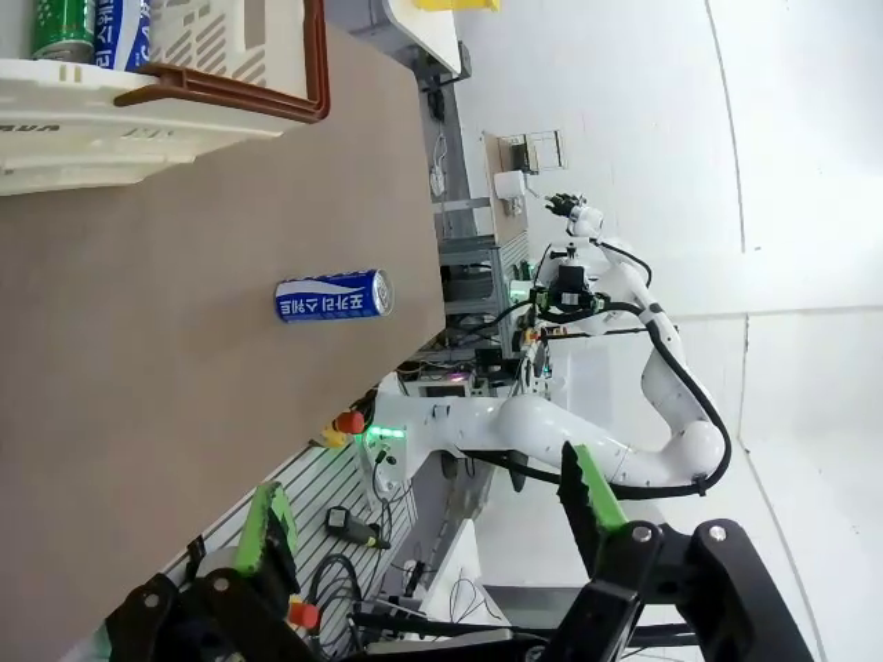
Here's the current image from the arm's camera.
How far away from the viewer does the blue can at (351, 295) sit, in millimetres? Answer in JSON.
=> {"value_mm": 535}
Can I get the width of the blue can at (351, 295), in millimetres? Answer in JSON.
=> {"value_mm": 49}
